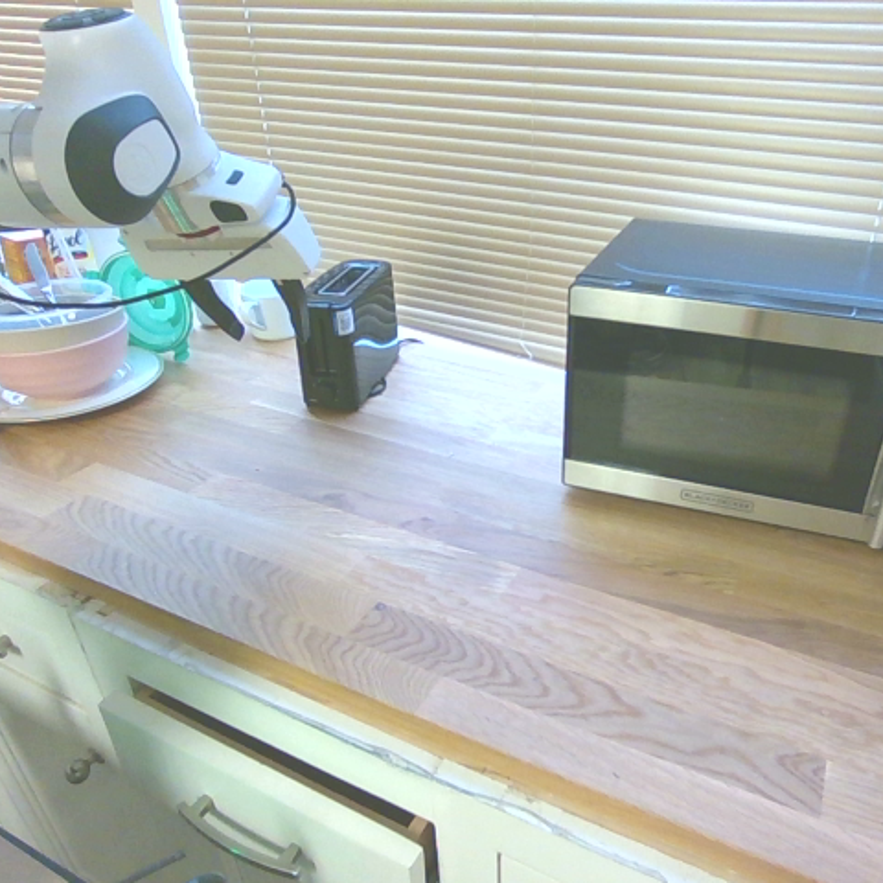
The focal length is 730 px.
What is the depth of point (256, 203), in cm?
65.3
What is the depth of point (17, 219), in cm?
57.5
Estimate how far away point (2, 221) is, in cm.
58.1
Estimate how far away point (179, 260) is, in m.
0.739
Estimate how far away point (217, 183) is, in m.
0.657
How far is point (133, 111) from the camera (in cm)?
55.2
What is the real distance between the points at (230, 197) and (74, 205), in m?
0.133
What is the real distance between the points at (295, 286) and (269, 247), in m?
0.065
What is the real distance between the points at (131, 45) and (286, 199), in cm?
16.7
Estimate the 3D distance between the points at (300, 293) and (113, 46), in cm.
27.4
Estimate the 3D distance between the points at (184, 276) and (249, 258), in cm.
9.2
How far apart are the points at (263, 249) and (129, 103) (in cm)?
17.4
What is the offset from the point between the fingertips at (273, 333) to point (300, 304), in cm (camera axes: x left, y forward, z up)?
-4.7, -4.8, 2.5
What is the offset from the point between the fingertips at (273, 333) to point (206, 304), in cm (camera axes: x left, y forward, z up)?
5.9, -3.6, 2.7
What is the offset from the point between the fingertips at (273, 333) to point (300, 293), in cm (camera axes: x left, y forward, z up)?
-4.8, -5.2, 3.5
